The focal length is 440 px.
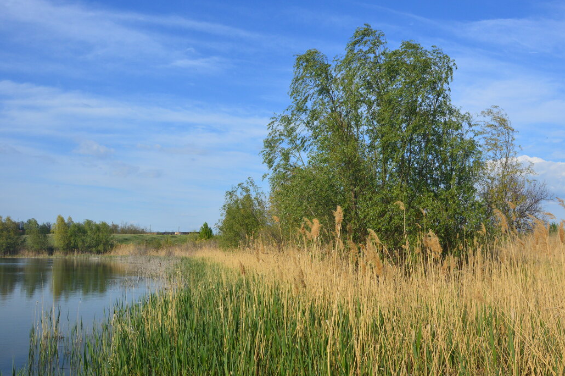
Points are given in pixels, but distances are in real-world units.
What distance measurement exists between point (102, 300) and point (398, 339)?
40.2ft

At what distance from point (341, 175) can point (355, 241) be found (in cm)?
202

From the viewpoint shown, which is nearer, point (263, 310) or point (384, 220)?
point (263, 310)

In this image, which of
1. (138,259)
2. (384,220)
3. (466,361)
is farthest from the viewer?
(138,259)

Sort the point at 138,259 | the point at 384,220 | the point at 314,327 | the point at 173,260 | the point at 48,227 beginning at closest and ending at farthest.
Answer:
the point at 314,327
the point at 384,220
the point at 173,260
the point at 138,259
the point at 48,227

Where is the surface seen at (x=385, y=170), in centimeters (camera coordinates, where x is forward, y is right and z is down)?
(1318, 313, -54)

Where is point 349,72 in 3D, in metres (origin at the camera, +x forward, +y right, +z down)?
(14.14, 2.18, -3.75)

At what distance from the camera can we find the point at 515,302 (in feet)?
15.6

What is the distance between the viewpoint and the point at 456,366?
3.97m

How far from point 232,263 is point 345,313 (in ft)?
38.2

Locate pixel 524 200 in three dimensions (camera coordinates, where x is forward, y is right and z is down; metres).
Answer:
(25.21, 14.09, 0.75)

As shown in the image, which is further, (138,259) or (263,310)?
(138,259)

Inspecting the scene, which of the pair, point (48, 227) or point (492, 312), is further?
point (48, 227)

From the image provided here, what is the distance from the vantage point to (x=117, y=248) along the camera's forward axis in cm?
4598

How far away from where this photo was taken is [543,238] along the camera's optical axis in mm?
7020

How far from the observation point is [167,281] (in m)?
12.7

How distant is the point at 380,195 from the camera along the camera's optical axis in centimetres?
1199

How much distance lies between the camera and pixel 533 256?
8669mm

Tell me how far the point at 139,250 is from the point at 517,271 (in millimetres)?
41071

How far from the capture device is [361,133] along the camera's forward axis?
13734 millimetres

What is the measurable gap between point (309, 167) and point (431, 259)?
8004 mm

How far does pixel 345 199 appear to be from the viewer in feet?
43.8

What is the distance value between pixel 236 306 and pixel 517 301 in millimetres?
3323
